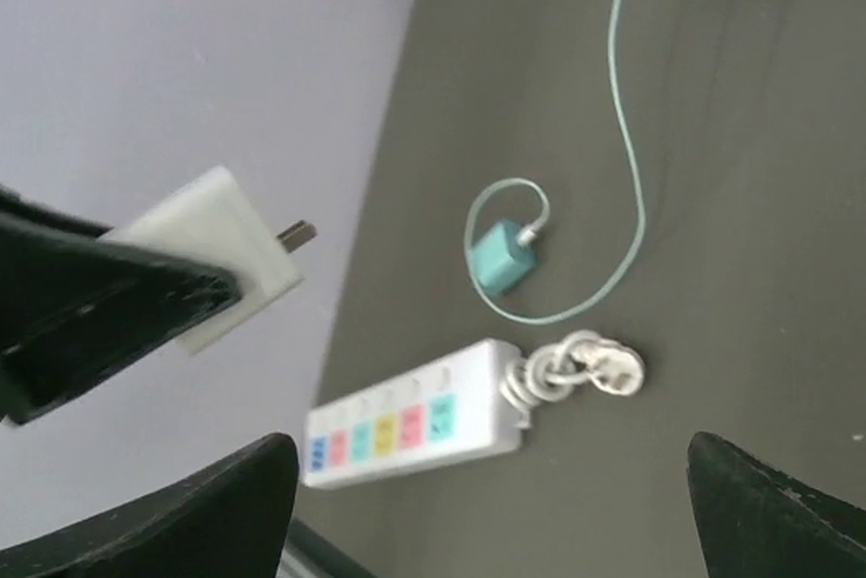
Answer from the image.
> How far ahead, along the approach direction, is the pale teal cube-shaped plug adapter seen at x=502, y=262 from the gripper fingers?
I'd say 11.4 inches.
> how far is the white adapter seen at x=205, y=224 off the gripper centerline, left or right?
My estimate is 4.4 inches left.
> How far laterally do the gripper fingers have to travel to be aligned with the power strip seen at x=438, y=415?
1.9 inches left or so.
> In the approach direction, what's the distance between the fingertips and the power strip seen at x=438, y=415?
8.2 inches.
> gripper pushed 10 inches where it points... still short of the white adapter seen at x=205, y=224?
No.
